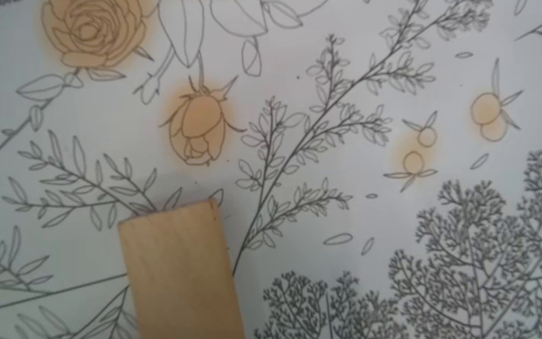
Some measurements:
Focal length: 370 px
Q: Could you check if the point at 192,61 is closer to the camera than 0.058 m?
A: No
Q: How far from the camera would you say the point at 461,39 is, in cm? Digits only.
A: 12.3
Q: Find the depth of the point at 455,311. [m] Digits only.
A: 0.118
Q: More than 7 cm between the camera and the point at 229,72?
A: Yes
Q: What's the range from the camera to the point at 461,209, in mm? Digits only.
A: 120
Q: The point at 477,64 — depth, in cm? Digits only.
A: 12.4
